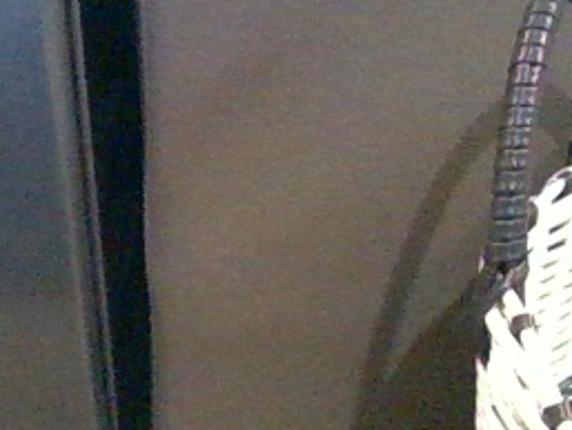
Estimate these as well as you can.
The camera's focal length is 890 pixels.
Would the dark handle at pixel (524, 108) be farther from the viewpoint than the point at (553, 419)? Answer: Yes
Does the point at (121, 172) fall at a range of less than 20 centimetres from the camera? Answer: No
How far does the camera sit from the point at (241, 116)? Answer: Depth: 39.8 centimetres.
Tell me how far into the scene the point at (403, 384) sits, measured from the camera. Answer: It's 48.0 centimetres away.
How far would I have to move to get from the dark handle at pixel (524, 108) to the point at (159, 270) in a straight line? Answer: Somewhere around 21.9 centimetres.
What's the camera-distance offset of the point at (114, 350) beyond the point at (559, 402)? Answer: Roughly 23.1 centimetres farther from the camera.
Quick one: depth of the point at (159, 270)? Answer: The point at (159, 270) sits about 44.2 centimetres away.
